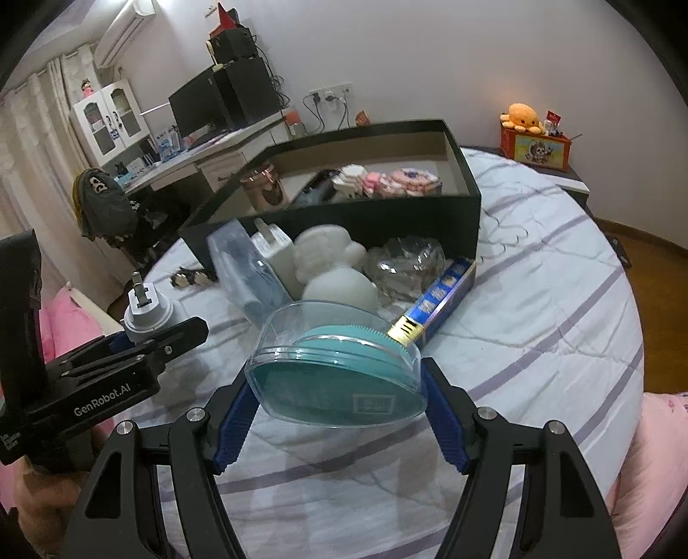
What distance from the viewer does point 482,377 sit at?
0.411ft

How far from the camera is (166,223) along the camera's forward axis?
1590mm

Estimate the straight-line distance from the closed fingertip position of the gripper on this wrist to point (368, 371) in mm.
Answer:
47

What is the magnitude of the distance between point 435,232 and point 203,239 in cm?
21.4

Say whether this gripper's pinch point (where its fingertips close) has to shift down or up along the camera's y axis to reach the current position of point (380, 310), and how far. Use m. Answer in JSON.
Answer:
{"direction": "up", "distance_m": 0.026}

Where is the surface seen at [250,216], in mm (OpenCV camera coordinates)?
(-72, -65, 203)

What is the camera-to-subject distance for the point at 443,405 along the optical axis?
0.079 m

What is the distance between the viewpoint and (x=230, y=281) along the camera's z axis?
6.31 inches

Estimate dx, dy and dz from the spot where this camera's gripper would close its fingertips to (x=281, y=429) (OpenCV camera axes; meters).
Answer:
(-0.034, 0.040, 0.006)

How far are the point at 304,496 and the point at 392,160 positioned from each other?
0.388 meters

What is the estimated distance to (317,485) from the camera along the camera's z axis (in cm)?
10.9

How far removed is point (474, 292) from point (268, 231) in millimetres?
150

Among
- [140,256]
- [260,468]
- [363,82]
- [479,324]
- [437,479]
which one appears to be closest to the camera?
[437,479]

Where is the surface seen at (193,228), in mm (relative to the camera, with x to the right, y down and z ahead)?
(-144, -66, 228)

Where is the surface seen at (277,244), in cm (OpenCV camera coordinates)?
(-4.4, -3.6, 18.3)

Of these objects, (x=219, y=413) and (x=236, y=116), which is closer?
(x=219, y=413)

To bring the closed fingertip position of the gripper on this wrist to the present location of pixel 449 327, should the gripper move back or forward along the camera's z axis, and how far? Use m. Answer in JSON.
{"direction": "forward", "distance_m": 0.023}

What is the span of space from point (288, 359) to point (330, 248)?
93mm

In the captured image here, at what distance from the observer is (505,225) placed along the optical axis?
7.85 inches

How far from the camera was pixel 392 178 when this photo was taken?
0.243 meters

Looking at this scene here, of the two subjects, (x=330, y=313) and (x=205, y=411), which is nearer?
(x=205, y=411)

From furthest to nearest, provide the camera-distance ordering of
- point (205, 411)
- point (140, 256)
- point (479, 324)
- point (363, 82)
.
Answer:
1. point (140, 256)
2. point (363, 82)
3. point (479, 324)
4. point (205, 411)

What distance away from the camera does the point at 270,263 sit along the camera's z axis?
179 millimetres

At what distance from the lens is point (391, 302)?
179 millimetres

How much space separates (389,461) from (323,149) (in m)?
0.398

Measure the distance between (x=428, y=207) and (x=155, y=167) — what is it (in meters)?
2.413

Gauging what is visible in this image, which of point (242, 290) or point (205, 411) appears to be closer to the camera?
point (205, 411)
